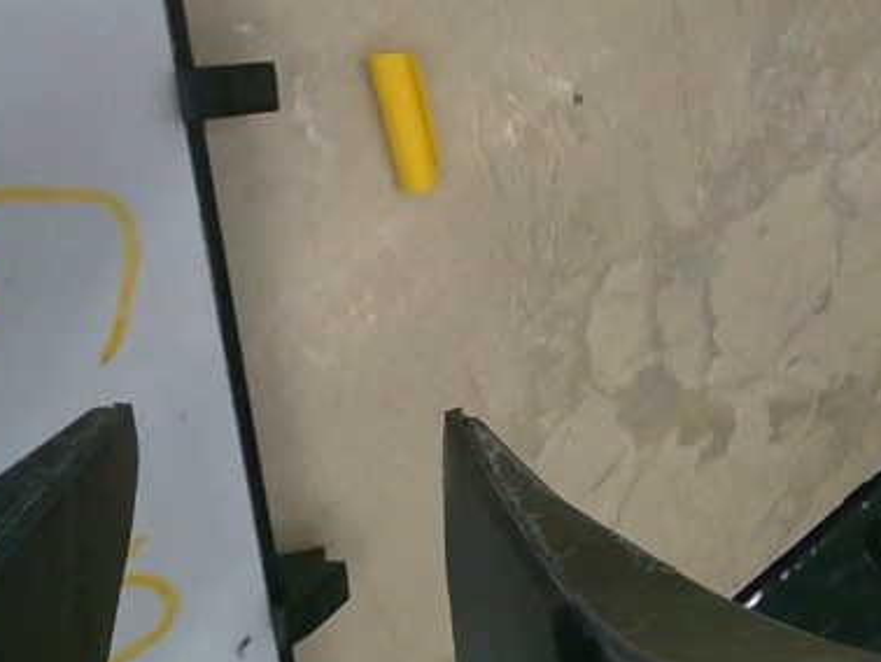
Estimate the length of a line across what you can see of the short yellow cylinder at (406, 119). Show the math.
Actual size ≈ 4.2 cm
Endpoints: (391, 51), (424, 194)
Size in pixels = √((424 − 391)² + (194 − 51)²) = 147 px
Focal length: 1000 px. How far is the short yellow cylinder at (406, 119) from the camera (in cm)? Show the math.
Depth = focal length × actual size ÷ size in pixels = 1000 × 4.2 ÷ 147 = 28.6 cm
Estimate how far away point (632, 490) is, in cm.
34.0
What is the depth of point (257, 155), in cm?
28.5
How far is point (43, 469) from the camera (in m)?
0.12
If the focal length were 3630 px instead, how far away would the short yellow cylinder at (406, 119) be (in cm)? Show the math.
Depth = focal length × actual size ÷ size in pixels = 3630 × 4.2 ÷ 147 = 103.7 cm
